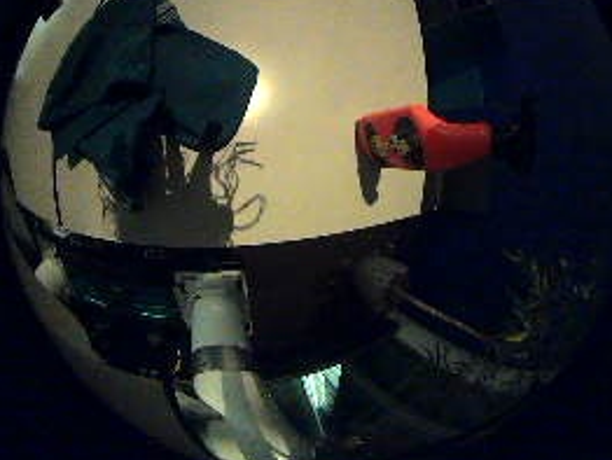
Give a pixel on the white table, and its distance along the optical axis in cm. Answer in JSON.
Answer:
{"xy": [321, 47], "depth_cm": 19.1}

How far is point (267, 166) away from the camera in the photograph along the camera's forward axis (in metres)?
0.25

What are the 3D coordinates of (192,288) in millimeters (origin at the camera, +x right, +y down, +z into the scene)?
(-210, 125, 309)

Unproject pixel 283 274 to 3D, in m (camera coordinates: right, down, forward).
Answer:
(-0.177, 0.363, 1.467)

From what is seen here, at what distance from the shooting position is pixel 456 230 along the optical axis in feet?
4.02

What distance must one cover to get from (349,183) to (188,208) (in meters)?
0.27

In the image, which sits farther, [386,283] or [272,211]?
[386,283]

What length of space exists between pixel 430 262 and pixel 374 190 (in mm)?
1669

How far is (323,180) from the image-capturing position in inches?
11.59

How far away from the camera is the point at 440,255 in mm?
1433

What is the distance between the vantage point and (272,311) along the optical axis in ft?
5.18

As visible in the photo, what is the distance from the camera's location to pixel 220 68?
140 millimetres

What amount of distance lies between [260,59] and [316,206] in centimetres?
26.0

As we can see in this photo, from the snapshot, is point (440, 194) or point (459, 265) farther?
point (459, 265)

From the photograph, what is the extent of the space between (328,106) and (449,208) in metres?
1.49

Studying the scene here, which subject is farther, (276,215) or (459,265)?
(459,265)

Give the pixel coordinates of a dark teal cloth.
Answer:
(143, 82)

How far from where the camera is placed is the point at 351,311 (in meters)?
1.96

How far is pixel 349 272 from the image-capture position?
172.9cm

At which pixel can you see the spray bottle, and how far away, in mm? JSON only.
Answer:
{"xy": [423, 136], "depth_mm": 177}
